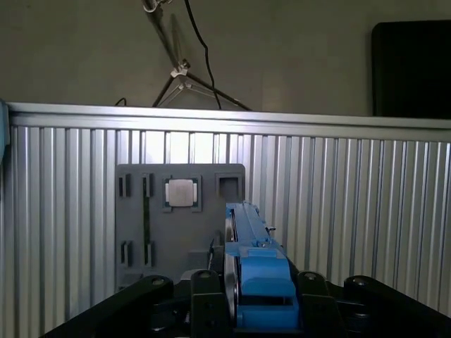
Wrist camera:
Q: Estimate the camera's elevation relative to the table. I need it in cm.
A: 45.6
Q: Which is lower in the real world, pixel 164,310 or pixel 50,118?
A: pixel 50,118
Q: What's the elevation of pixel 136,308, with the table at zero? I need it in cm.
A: 36.1
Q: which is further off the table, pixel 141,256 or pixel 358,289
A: pixel 358,289
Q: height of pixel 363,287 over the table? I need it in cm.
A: 35.1
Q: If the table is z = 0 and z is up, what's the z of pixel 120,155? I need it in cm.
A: 0.0
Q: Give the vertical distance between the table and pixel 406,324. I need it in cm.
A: 36.9
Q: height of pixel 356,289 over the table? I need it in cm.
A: 34.9
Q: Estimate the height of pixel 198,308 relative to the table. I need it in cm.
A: 37.2
